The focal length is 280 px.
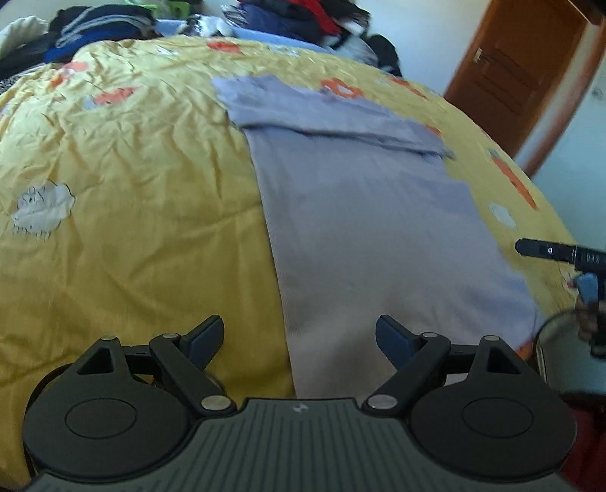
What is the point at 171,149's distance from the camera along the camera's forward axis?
0.783ft

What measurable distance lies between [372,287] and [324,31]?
180.8cm

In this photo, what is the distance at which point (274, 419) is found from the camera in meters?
0.05

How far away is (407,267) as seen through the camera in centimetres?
22.6

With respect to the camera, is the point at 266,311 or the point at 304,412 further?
the point at 266,311

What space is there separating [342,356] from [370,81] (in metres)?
0.72

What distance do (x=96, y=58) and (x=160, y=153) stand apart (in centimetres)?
40.4

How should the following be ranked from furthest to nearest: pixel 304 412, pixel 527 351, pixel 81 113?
pixel 81 113 > pixel 527 351 > pixel 304 412

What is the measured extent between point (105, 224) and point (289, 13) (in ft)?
5.36

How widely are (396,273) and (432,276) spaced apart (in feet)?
0.13

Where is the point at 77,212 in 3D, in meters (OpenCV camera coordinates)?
(-0.172, -0.030, 0.168)

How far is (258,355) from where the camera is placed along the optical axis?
0.504ft

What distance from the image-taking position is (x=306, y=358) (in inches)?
6.20

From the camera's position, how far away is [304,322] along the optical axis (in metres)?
0.17

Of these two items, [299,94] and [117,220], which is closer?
[117,220]

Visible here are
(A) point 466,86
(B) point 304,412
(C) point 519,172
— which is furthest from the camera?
(A) point 466,86

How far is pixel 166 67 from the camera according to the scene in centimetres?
37.3

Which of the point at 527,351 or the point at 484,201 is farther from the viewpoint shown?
the point at 484,201

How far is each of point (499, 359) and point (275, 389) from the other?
4.56 inches

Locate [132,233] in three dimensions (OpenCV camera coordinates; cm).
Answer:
(-11.7, -1.2, 17.4)

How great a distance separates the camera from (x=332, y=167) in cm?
28.6

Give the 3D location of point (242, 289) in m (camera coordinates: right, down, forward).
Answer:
(-0.036, 0.024, 0.177)

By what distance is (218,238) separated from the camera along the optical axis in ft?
0.64
